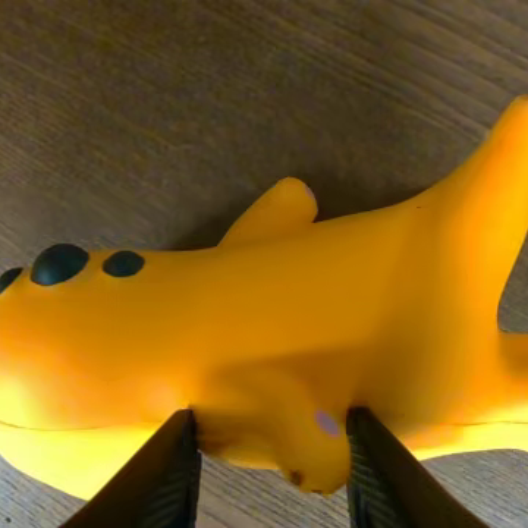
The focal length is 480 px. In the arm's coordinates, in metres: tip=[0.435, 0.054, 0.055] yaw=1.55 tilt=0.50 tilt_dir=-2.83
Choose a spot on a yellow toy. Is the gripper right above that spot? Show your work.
Yellow toy: at (320, 317)
Spot straight below the gripper: (277, 424)
Gap right in the picture ≈ 0.009 m
Gap up in the picture ≈ 0.022 m
Picture right, in the arm's axes = (cos(yaw), sin(yaw)) = (cos(1.55), sin(1.55)) = (0.021, 1.000)
Picture up, in the arm's axes = (-sin(yaw), cos(yaw)) = (-1.000, 0.021)
Move = gap right * picture right + gap up * picture up = 0.009 * (0.021, 1.000) + 0.022 * (-1.000, 0.021) = (-0.022, 0.009) m
New position = tip + move = (0.435, 0.054) + (-0.022, 0.009) = (0.413, 0.063) m
Distance to move = sqrt((-0.022)^2 + 0.009^2) = 0.024 m
Lined up (within 0.02 m)? 0.024 >= 0.02, so no
